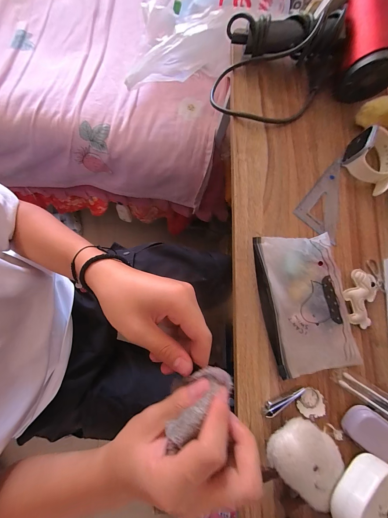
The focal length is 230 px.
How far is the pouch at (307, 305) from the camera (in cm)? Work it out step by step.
Opposite edges: (284, 237), (318, 371)
True size parallel to the image plane ≈ 17.0 cm
Size in the image = sqrt((318 - 284)^2 + (371 - 237)^2) = 138 px
Distance from the camera = focal length * true size / size in the image = 230 * 17.0 / 138 = 28.3 cm
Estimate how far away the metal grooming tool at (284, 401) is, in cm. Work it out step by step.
Opposite edges: (264, 415), (305, 387)
True size parallel to the image plane ≈ 5.8 cm
Size in the image = sqrt((305 - 264)^2 + (415 - 387)^2) = 50 px
Distance from the camera = focal length * true size / size in the image = 230 * 5.8 / 50 = 26.7 cm
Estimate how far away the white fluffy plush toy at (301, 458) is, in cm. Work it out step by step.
Opposite edges: (275, 431), (336, 486)
True size parallel to the image plane ≈ 8.7 cm
Size in the image = sqrt((336 - 275)^2 + (486 - 431)^2) = 82 px
Distance from the camera = focal length * true size / size in the image = 230 * 8.7 / 82 = 24.4 cm
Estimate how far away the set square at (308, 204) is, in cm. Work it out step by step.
Opposite edges: (339, 158), (334, 244)
True size parallel to the image plane ≈ 12.3 cm
Size in the image = sqrt((339 - 334)^2 + (244 - 158)^2) = 86 px
Distance from the camera = focal length * true size / size in the image = 230 * 12.3 / 86 = 32.9 cm
